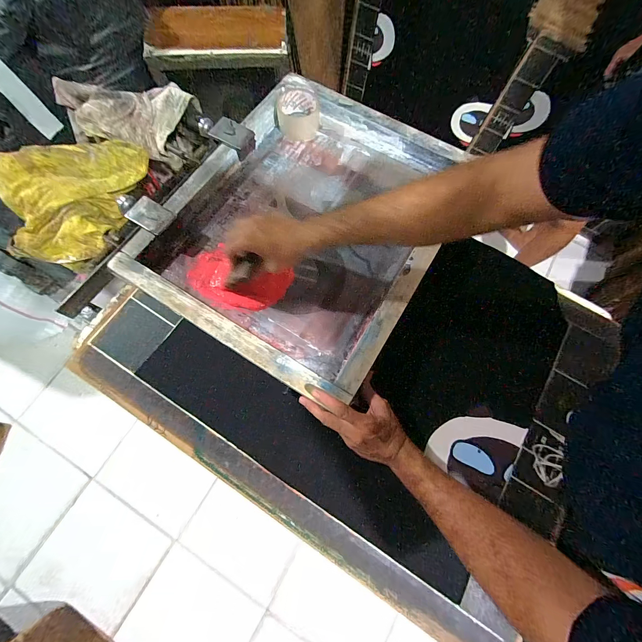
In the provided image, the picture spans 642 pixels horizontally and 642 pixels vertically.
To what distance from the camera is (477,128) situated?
137.0 centimetres

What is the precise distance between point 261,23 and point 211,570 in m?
1.968

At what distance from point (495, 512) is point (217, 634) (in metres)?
1.269

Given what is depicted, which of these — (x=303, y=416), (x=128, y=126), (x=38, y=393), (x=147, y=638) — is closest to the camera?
(x=303, y=416)

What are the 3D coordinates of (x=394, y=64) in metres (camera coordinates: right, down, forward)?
(0.366, -1.276, 1.464)

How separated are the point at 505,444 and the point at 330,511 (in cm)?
30.2

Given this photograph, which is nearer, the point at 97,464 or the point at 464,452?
the point at 464,452

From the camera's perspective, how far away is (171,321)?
0.520 m

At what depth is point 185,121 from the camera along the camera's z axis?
68.3cm

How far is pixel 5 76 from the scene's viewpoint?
0.760 metres

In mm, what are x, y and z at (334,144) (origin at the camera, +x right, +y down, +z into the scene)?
(29, -380, 634)

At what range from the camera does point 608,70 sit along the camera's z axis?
853 mm

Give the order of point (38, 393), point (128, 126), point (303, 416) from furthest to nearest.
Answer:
point (38, 393) → point (128, 126) → point (303, 416)

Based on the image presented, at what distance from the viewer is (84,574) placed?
1037mm

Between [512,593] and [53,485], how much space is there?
1569 millimetres

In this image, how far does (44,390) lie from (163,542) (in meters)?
0.796

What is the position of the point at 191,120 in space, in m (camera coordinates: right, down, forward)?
(-0.300, -0.464, 0.681)

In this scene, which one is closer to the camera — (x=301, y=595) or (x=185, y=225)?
(x=185, y=225)

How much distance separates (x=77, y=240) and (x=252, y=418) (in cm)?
44.7

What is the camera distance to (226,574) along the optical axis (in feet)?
3.507

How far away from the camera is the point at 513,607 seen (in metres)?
0.266

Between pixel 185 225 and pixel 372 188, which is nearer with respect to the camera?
pixel 185 225

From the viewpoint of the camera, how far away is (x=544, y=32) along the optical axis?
1.023 m
